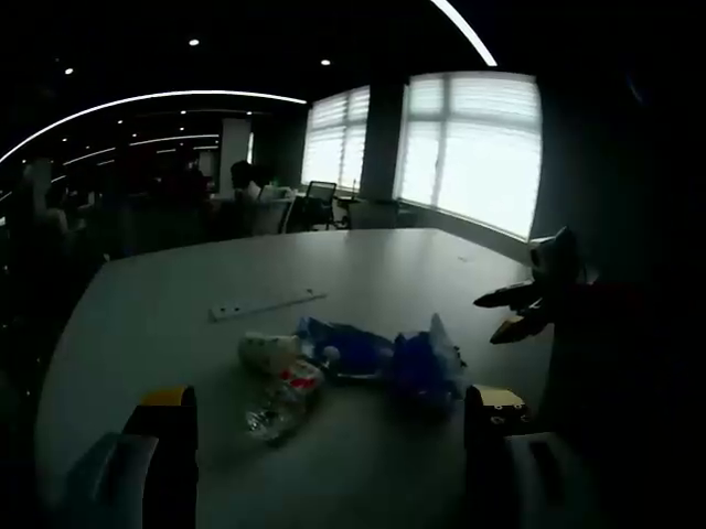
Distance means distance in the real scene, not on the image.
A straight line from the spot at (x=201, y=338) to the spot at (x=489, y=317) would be 26 inches long.
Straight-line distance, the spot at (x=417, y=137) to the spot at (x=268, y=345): 104 inches.
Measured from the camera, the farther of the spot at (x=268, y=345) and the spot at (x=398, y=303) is the spot at (x=398, y=303).
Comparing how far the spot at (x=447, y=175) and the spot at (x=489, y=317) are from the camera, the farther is the spot at (x=447, y=175).
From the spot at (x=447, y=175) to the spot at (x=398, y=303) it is 80 inches.
